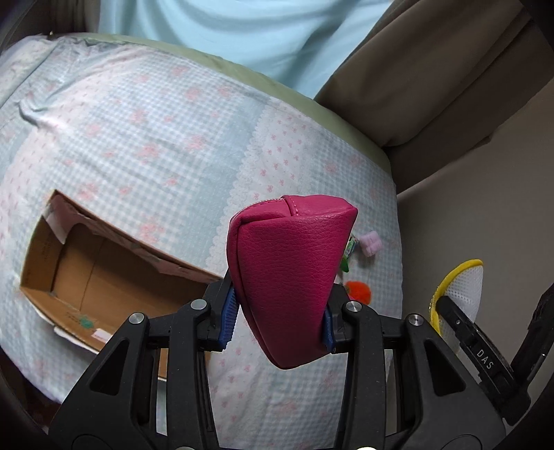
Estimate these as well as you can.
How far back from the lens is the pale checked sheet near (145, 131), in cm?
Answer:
Approximately 38.3 cm
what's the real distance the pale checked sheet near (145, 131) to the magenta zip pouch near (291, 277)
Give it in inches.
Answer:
Approximately 18.5 in
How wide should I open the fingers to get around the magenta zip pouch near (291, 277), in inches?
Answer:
Approximately 1.8 in
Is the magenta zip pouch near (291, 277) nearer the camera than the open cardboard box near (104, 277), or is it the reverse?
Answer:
The magenta zip pouch
